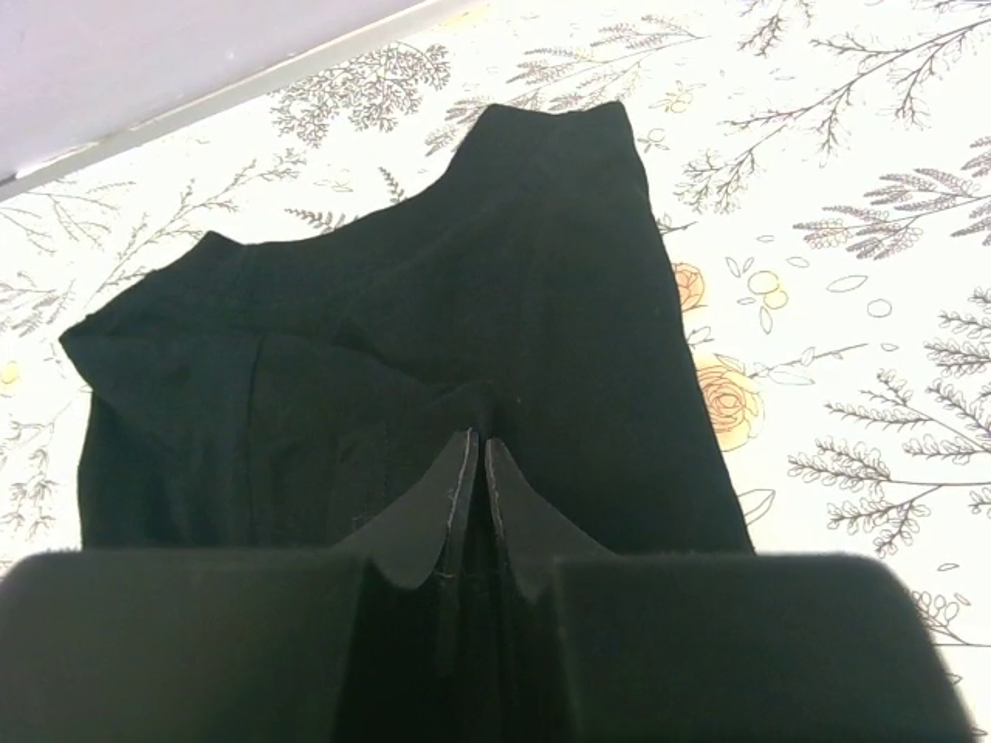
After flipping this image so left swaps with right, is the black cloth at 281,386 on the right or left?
right
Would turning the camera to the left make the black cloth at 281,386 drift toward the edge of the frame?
no
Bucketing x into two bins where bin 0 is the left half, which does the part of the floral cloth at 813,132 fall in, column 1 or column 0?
column 1
